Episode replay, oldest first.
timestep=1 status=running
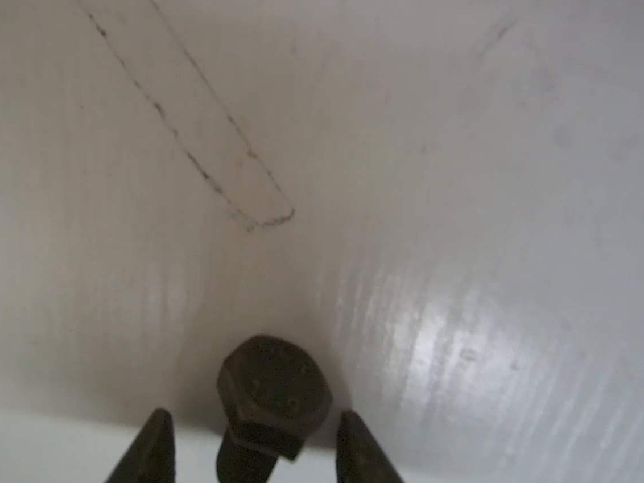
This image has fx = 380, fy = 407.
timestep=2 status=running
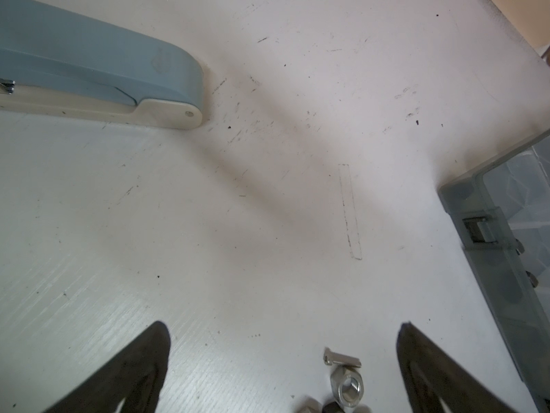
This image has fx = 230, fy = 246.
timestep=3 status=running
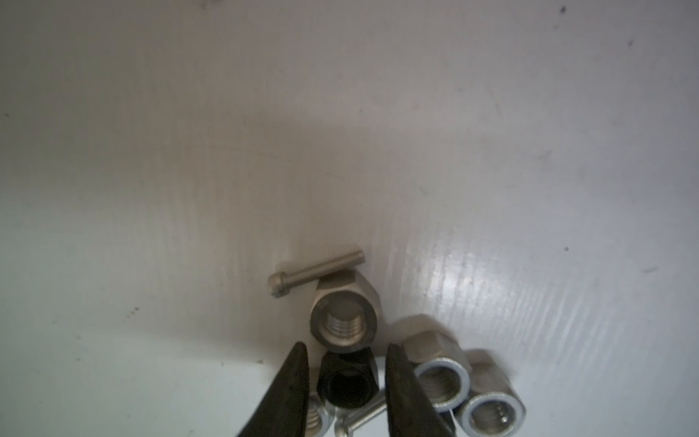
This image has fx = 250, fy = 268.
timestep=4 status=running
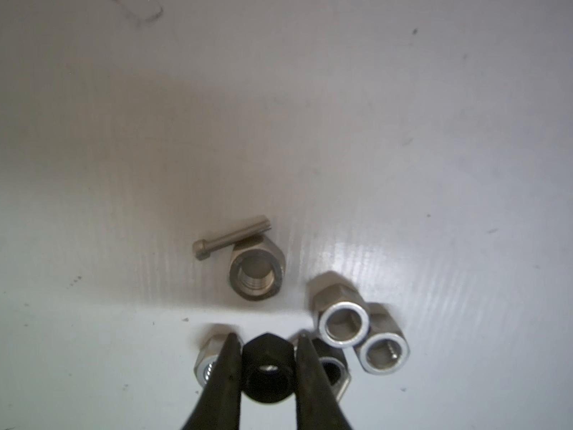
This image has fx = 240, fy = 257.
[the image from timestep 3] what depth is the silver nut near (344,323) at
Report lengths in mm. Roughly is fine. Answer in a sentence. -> From the lens, the silver nut near (344,323) is about 89 mm away.
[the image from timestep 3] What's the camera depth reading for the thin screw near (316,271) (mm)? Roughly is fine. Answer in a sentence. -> The thin screw near (316,271) is at a depth of 90 mm.
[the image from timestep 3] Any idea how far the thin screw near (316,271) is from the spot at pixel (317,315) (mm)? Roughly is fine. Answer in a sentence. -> The real-world distance between the thin screw near (316,271) and the spot at pixel (317,315) is approximately 14 mm.
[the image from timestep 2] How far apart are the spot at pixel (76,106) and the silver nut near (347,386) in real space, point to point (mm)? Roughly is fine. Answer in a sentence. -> Going straight from the spot at pixel (76,106) to the silver nut near (347,386) covers 290 mm.
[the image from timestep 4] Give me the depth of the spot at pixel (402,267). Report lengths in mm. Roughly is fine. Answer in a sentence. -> Looking through the camera, the spot at pixel (402,267) is about 117 mm away.
